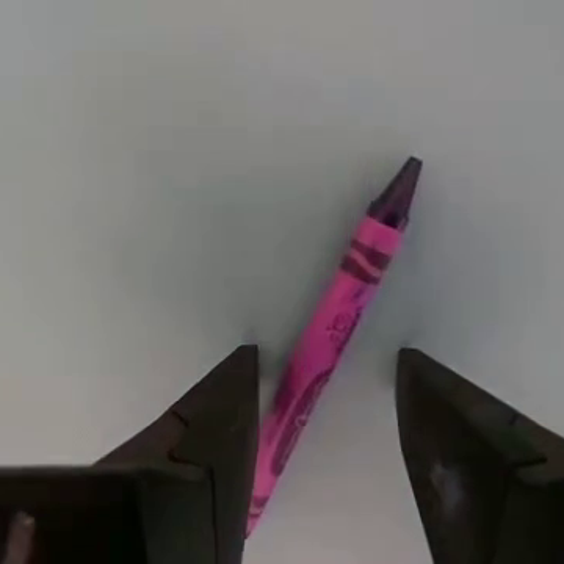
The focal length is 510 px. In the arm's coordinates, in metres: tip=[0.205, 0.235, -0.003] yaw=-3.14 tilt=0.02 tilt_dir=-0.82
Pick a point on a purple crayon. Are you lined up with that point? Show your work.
Purple crayon: at (337, 320)
Going straight down, the gripper lands at: (327, 370)
Offset right in the image: about 0.001 m
Offset up in the image: about 0.014 m
Image right, in the arm's axes = (cos(yaw), sin(yaw)) = (cos(-3.14), sin(-3.14)) = (-1.000, -0.002)
Image up, in the arm's axes = (-sin(yaw), cos(yaw)) = (0.002, -1.000)
Move = offset right * image right + offset up * image up = 0.001 * (-1.000, -0.002) + 0.014 * (0.002, -1.000) = (-0.001, -0.014) m
Goal = tip + move = (0.205, 0.235) + (-0.001, -0.014) = (0.204, 0.221) m
Length of the move = sqrt((-0.001)^2 + (-0.014)^2) = 0.014 m
Lined up (within 0.02 m)? 0.014 < 0.02, so yes
